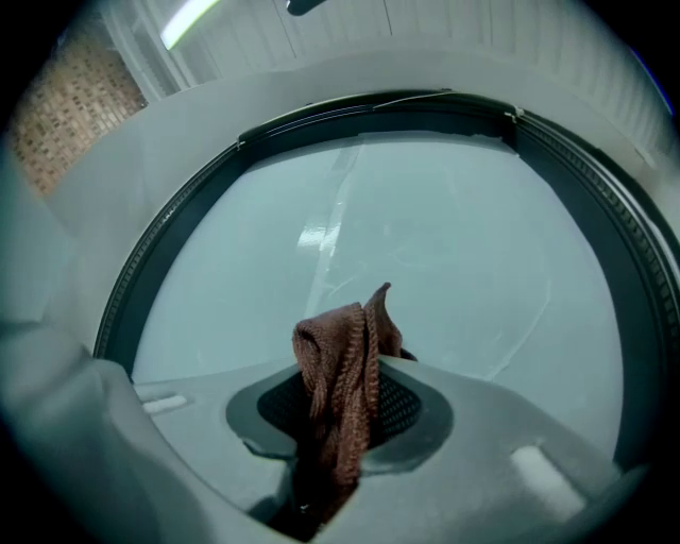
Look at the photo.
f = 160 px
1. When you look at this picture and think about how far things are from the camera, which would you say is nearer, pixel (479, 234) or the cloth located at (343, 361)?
Between pixel (479, 234) and the cloth located at (343, 361), the one that comes first in depth is the cloth located at (343, 361).
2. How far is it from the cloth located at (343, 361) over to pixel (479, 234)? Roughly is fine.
The Euclidean distance from the cloth located at (343, 361) to pixel (479, 234) measures 7 inches.
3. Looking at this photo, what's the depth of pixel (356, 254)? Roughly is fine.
Relative to the camera, pixel (356, 254) sits at a depth of 6 inches.
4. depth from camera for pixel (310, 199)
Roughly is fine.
The distance from the camera to pixel (310, 199) is 10 inches.
